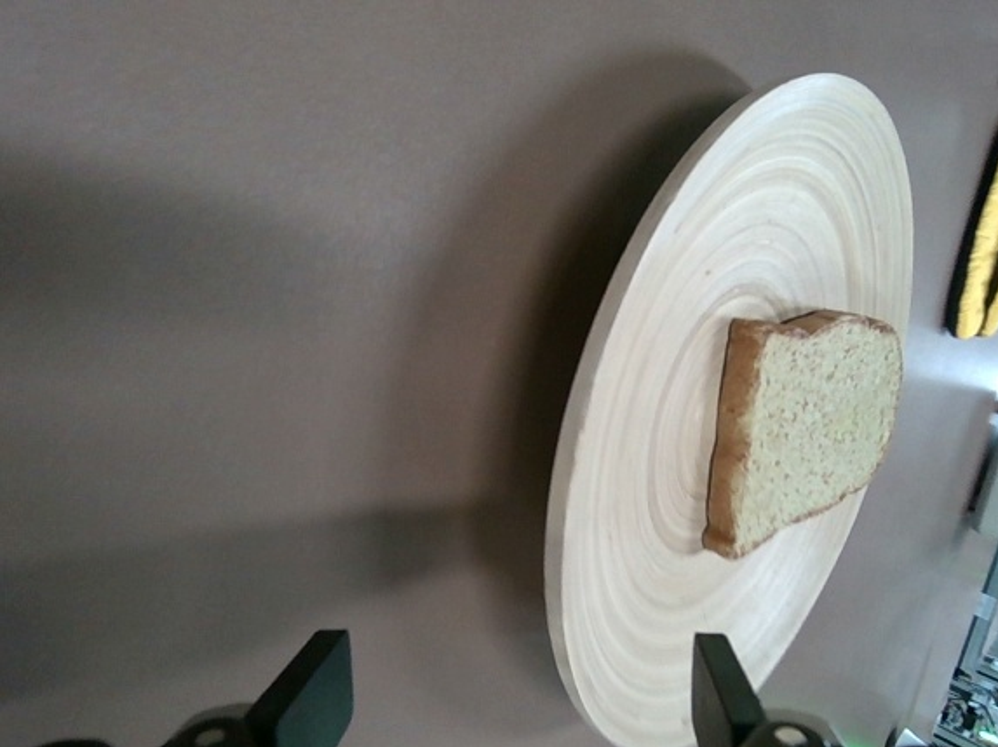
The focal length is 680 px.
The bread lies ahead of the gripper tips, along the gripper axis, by 183 mm.
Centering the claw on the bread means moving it 135 mm right and 67 mm up.
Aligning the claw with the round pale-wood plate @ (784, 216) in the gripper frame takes 109 mm right and 143 mm up.
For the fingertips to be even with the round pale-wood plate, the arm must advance 150 mm.
